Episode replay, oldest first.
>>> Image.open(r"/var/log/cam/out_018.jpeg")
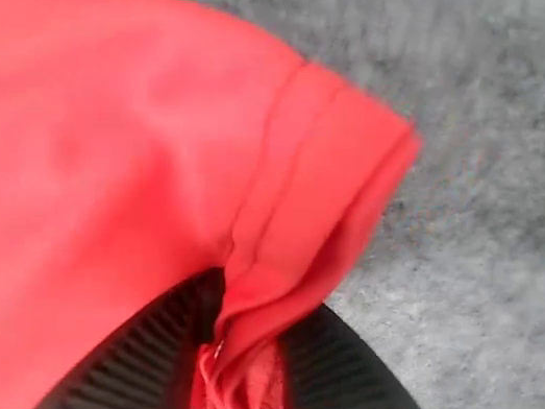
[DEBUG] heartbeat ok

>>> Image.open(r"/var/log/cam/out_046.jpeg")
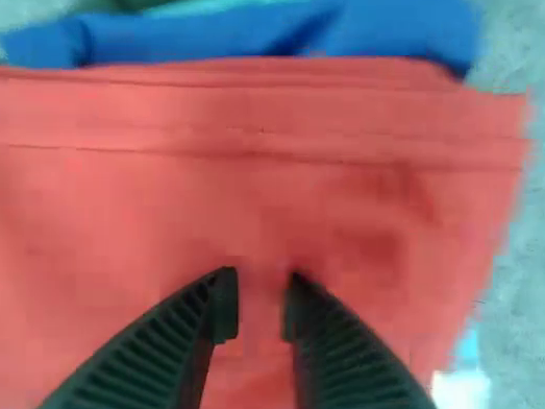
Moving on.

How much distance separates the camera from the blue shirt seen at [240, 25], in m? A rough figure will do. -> 0.15
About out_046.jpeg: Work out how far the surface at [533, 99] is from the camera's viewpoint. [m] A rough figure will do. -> 0.20
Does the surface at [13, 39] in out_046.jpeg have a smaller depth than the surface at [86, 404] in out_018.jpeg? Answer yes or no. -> no
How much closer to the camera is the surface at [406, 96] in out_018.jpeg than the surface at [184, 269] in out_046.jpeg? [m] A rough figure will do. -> 0.04
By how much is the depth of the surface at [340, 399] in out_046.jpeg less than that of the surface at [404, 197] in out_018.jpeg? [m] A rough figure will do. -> 0.03
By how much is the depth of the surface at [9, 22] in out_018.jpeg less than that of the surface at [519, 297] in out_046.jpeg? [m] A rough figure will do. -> 0.12
